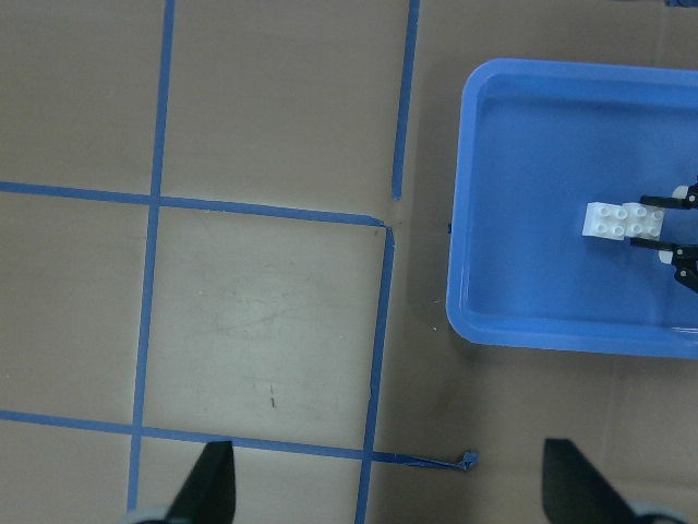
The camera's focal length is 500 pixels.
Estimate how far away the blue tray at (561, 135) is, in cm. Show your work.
Physical size ≈ 26.2 cm
Edges: (571, 349), (589, 64)
Size in pixels = √((589 − 571)² + (349 − 64)²) = 286 px
Depth = focal length × physical size / size in pixels = 500 × 26.2 / 286 = 45.8 cm
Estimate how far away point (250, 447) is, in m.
0.522
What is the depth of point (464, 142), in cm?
46.4
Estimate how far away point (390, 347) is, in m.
0.511
